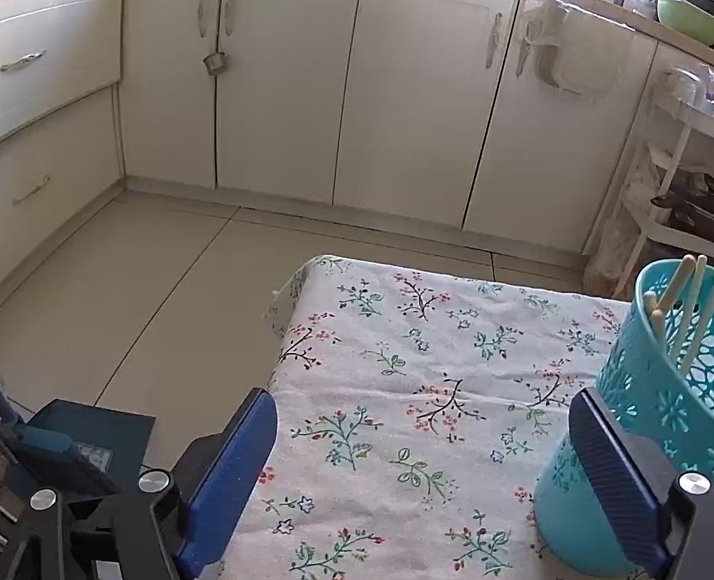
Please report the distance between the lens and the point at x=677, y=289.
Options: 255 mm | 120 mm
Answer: 120 mm
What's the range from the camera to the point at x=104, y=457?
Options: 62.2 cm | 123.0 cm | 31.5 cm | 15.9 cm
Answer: 62.2 cm
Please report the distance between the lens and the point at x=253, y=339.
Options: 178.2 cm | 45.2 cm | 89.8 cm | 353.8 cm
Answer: 89.8 cm
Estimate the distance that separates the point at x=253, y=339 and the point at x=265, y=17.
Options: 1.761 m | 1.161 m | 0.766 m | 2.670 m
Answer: 0.766 m
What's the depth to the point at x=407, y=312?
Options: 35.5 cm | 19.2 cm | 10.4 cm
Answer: 35.5 cm
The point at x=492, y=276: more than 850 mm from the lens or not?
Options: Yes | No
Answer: Yes
